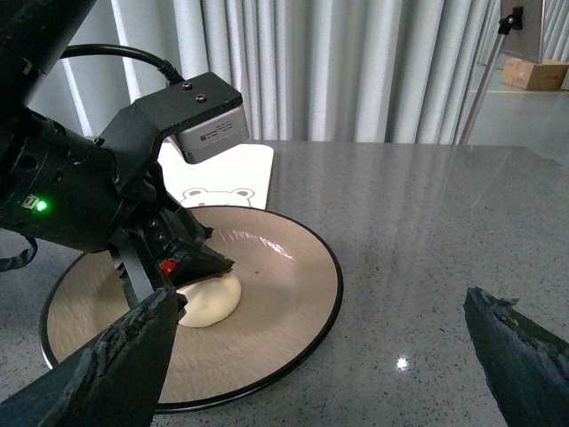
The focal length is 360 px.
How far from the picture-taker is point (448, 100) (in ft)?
2.228

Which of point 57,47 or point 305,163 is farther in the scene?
point 305,163

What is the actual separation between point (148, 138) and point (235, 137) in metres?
0.046

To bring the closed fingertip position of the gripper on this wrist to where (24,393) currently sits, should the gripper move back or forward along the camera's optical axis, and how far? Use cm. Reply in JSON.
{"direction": "back", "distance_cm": 3.9}

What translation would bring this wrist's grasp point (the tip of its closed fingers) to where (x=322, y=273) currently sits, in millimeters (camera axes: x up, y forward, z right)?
(-22, 186, 22)

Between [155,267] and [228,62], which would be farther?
[228,62]

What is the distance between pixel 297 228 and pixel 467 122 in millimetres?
551

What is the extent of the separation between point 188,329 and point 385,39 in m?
0.579

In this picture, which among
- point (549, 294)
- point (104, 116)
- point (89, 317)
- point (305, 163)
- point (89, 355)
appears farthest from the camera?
point (104, 116)

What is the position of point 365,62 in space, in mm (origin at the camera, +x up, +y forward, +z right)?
(287, 651, 150)

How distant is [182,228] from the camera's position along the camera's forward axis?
22.7cm

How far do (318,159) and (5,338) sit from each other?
48.7cm

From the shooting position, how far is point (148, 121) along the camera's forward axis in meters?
0.180

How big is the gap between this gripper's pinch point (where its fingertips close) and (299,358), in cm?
12.5

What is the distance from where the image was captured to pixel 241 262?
32.9 cm

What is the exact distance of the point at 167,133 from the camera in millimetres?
177

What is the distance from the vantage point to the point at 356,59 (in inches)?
26.10

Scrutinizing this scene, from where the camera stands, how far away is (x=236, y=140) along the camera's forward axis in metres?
0.199

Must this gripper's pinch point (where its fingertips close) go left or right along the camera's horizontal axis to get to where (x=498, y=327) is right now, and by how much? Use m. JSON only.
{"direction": "right", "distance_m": 0.044}

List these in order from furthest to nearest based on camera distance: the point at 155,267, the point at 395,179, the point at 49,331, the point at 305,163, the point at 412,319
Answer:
the point at 305,163 > the point at 395,179 > the point at 412,319 > the point at 49,331 > the point at 155,267

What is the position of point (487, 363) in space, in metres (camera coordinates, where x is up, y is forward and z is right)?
(-0.037, 0.090, 0.052)

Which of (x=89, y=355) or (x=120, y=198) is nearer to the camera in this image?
(x=89, y=355)

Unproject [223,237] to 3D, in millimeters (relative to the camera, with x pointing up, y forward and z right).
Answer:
(-19, 350, -60)

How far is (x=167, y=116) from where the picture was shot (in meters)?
0.180

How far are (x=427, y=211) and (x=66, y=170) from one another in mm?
420

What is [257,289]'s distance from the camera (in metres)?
0.301

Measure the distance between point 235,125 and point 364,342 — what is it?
0.643ft
